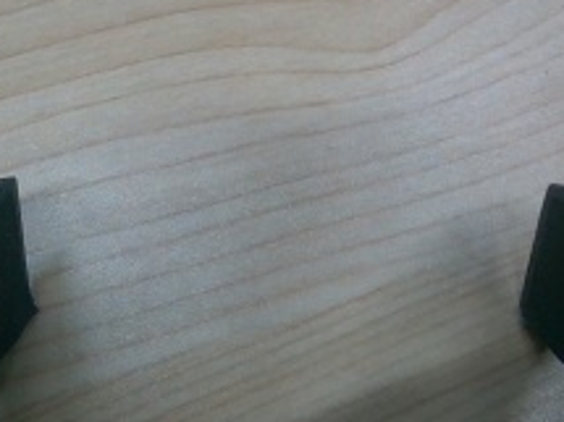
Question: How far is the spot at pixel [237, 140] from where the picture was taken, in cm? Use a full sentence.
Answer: From where the picture was taken, the spot at pixel [237, 140] is about 11.3cm away.

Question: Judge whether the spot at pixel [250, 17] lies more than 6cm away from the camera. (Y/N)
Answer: Y.

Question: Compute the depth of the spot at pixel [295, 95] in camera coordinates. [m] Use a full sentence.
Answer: The distance between the lens and the spot at pixel [295, 95] is 0.118m.

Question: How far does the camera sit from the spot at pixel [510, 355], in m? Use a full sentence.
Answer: The spot at pixel [510, 355] lies at roughly 0.101m from the camera.

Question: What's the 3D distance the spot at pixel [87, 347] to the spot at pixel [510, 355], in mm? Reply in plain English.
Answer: Straight-line distance, the spot at pixel [87, 347] to the spot at pixel [510, 355]: 71mm.

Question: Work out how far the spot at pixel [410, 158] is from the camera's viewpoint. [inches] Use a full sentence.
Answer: The spot at pixel [410, 158] appears at a camera distance of 4.5in.

